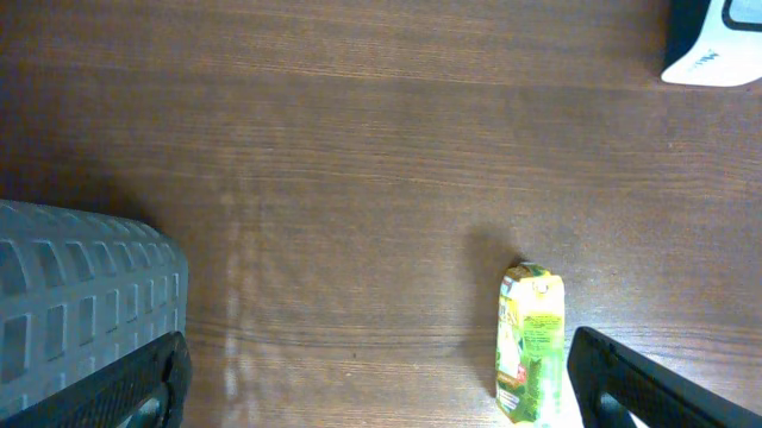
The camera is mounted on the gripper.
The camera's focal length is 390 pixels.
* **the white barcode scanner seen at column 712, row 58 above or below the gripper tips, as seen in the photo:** above
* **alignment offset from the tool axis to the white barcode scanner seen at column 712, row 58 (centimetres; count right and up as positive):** [+29.6, +4.7]
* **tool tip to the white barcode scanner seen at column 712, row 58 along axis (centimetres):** 30.1
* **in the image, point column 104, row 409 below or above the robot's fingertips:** below
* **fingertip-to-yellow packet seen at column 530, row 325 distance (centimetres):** 26.7
